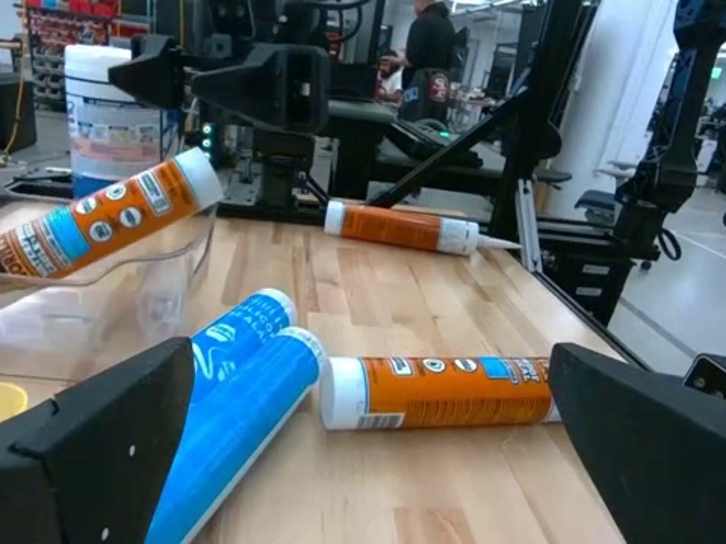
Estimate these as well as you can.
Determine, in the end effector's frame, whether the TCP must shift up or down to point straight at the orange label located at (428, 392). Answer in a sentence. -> In the tool frame, pointing straight at the orange label located at (428, 392) requires the gripper to move down.
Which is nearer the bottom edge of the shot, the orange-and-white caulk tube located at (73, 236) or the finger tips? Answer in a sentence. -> The finger tips are closer to the bottom edge than the orange-and-white caulk tube located at (73, 236).
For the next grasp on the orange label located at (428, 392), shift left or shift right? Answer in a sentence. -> To grasp the orange label located at (428, 392), the jaws have to slide right.
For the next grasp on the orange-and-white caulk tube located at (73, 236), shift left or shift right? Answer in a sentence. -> To grasp the orange-and-white caulk tube located at (73, 236), the jaws have to slide left.
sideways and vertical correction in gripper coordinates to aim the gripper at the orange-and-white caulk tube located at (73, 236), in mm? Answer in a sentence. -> In the gripper's own frame, pointing the fingers straight at the orange-and-white caulk tube located at (73, 236) calls for a shift of 193 millimeters left and 34 millimeters down.
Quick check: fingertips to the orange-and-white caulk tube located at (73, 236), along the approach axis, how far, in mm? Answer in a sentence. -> The fingertips would come level with the orange-and-white caulk tube located at (73, 236) after a forward move of 232 millimeters.
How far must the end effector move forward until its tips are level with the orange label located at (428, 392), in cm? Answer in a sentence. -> The approach depth from the fingertips to the orange label located at (428, 392) is about 18.1 centimeters.
